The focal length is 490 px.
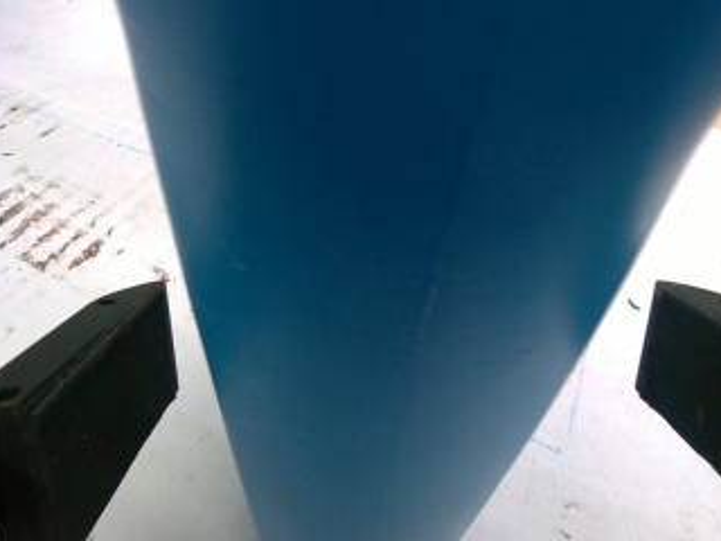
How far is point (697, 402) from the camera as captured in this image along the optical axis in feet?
0.261

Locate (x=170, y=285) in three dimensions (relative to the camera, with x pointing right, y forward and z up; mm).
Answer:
(-75, 192, -6)

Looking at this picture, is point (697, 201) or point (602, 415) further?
point (697, 201)

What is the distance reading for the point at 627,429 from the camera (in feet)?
0.545

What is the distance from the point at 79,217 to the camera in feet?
0.693

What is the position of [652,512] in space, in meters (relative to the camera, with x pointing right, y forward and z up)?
(0.089, 0.149, -0.074)

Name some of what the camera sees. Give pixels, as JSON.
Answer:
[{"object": "bottle", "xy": [424, 226]}]

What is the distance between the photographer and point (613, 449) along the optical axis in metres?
0.161

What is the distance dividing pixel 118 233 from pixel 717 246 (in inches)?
10.79

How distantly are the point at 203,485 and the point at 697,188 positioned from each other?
0.279 metres

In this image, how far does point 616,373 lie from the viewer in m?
0.181

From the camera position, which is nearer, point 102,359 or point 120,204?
point 102,359

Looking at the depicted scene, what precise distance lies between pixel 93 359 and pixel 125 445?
0.056ft

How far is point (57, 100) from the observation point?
26.9 centimetres

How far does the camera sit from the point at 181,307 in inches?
7.28

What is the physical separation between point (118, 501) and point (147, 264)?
91mm

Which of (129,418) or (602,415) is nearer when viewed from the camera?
(129,418)

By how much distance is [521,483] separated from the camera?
15.1 cm
